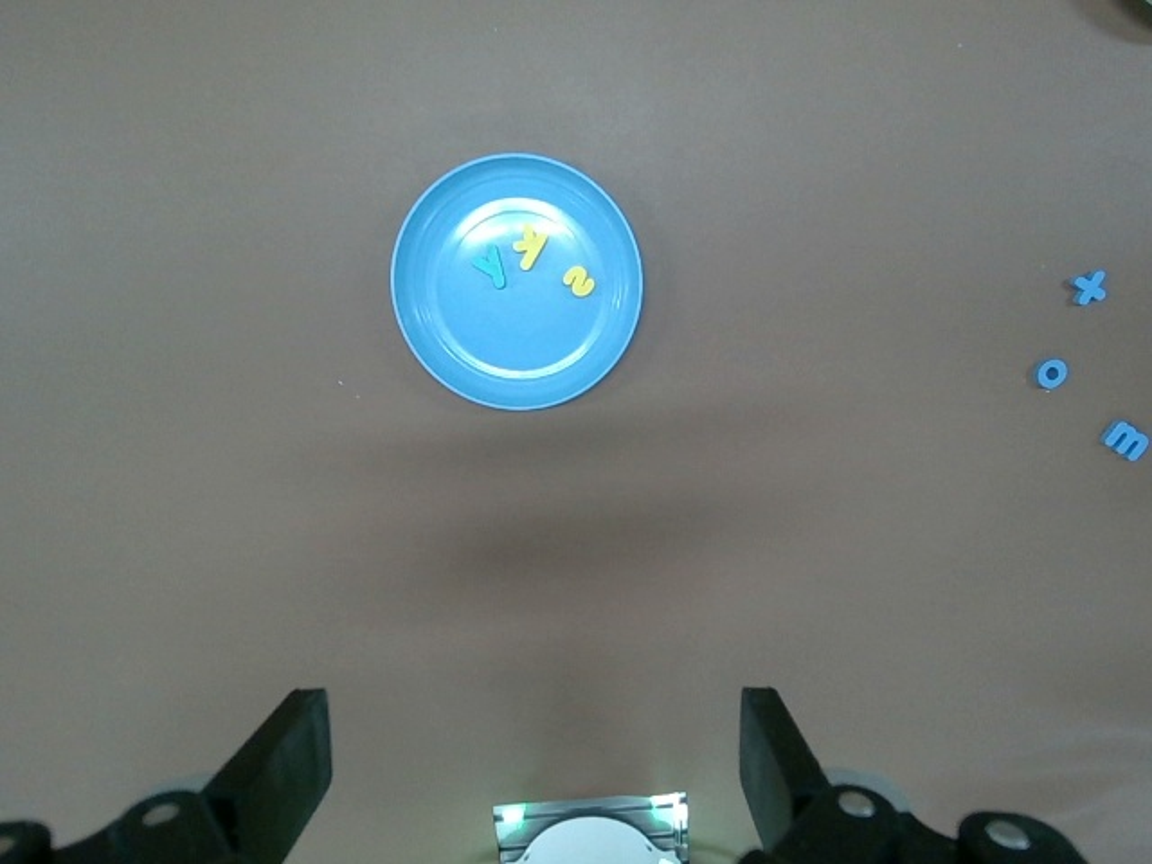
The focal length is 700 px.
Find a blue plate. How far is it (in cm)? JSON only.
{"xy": [517, 278], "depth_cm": 56.2}
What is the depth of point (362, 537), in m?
0.62
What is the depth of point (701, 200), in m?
0.56
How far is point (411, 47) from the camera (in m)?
0.53
